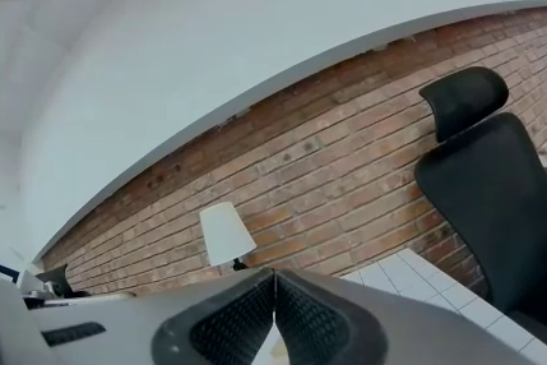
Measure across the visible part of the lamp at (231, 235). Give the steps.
Real size ~ 13.5 cm
Endpoints: (206, 242), (248, 232)
Size in pixels = sqrt((248 - 206)**2 + (242 - 232)**2) = 43 px
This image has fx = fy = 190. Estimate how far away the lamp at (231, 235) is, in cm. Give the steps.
Depth = focal length * real size / size in pixels = 190 * 13.5 / 43 = 59.7 cm
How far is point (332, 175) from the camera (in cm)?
64.5
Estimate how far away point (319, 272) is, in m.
0.625
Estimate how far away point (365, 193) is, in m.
0.613
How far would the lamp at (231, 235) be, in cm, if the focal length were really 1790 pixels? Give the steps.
Depth = focal length * real size / size in pixels = 1790 * 13.5 / 43 = 562.0 cm
